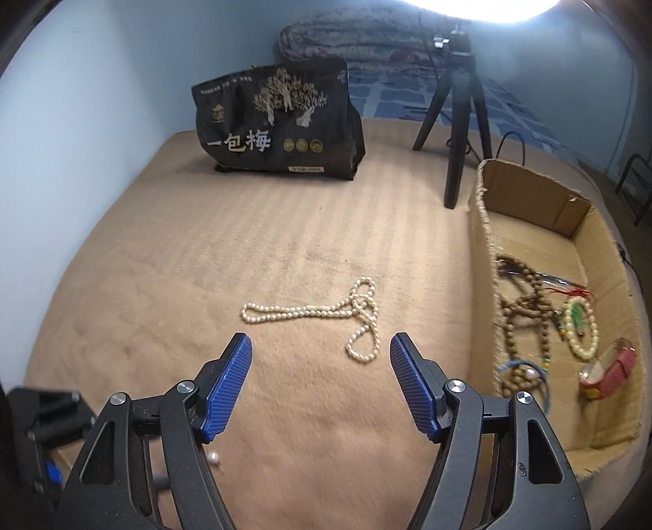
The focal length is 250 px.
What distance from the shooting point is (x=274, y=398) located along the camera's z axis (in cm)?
15.7

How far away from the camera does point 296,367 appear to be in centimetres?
16.9

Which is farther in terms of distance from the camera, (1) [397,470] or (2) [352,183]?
(2) [352,183]

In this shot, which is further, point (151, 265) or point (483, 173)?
point (151, 265)

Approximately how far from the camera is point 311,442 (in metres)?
0.137

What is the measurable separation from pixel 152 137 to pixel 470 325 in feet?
2.244

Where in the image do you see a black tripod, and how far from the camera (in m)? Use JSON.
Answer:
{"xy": [456, 109], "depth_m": 0.194}

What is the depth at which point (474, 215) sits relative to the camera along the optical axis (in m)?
0.186

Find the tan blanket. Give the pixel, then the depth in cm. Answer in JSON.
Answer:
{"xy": [203, 253], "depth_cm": 25.0}

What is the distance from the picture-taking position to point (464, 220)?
0.230m

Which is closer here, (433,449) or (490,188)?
(433,449)

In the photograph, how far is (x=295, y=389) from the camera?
160 mm

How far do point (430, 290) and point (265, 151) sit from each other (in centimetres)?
25.6

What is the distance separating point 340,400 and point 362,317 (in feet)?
0.212

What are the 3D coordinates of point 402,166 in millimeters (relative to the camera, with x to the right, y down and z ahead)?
(107, -137, 296)

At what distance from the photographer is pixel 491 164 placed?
0.616 feet

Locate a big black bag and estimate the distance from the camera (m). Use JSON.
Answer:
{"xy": [277, 122], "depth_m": 0.264}

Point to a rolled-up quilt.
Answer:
[346, 41]

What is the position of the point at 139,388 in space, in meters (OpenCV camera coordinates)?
(-0.168, 0.109, 0.168)

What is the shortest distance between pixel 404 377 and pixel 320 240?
165mm

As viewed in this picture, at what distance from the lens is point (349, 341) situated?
17.4 centimetres
